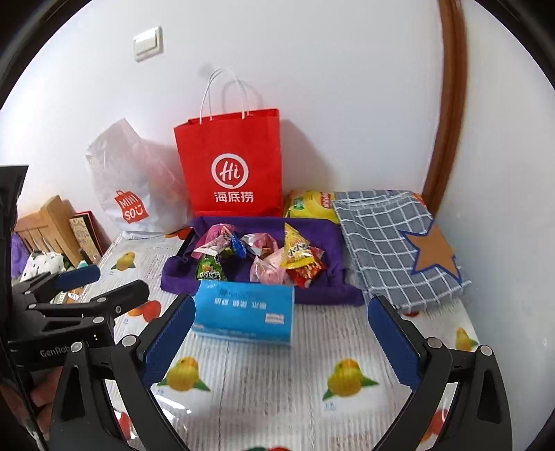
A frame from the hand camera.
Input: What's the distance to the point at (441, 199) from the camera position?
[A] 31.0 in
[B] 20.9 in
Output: B
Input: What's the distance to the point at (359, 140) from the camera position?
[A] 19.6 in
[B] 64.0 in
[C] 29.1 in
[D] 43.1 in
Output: A
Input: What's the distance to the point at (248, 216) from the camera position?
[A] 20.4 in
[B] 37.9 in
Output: A
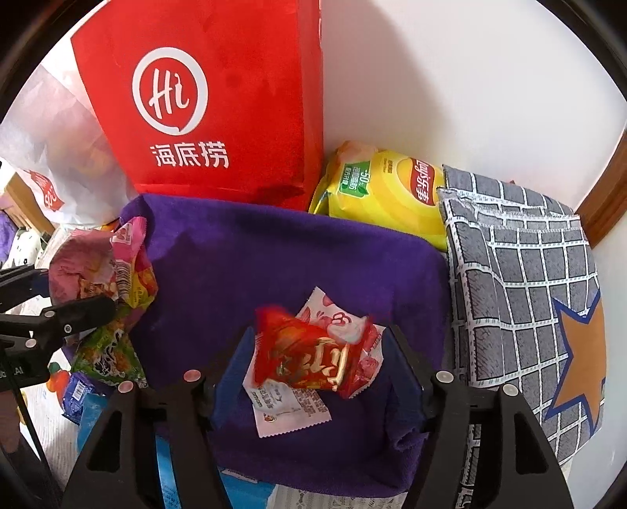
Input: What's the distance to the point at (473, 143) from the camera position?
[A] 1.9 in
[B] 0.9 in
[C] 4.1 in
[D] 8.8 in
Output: D
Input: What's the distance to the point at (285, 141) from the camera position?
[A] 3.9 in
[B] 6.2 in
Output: B
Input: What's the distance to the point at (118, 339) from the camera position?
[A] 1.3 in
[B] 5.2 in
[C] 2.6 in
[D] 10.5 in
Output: B
